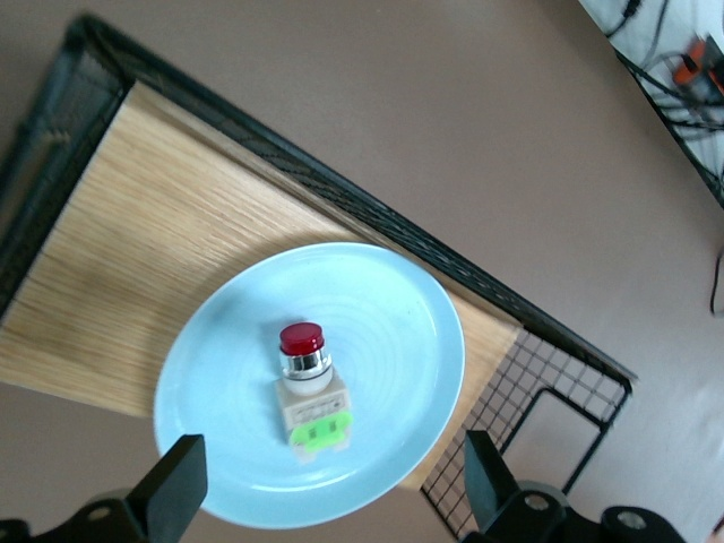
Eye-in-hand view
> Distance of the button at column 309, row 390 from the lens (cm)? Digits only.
23.8
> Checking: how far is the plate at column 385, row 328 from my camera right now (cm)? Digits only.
27.6
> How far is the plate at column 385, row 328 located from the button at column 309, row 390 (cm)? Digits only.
6.4
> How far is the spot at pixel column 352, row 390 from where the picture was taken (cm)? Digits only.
28.2
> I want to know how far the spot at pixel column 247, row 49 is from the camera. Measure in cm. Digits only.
34.6
